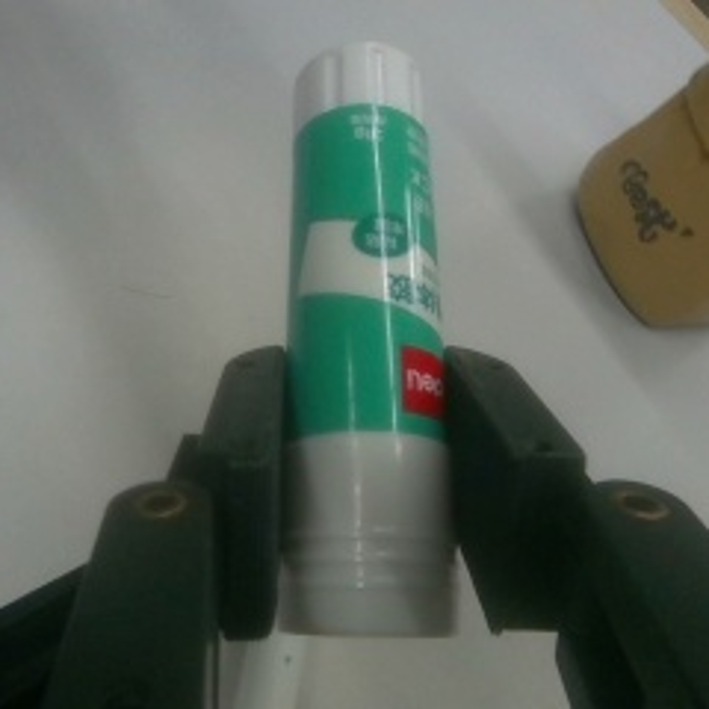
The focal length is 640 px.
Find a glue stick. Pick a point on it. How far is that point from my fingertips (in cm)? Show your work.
Where the fingertips would meet: at (357, 404), depth ≈ 11.2 cm
Glue stick: at (370, 542), depth ≈ 7.2 cm
Forward = object depth − fingertip depth = 7.2 − 11.2 = -4.0 cm
Right of the fingertips ≈ -0.2 cm
Down from the fingertips ≈ 1.3 cm
Distance = √(forward² + right² + down²) = √((-4.0)² + (-0.2)² + 1.3²) = 4.2 cm
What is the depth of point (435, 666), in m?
0.16
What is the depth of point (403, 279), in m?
0.09
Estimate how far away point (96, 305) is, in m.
0.18
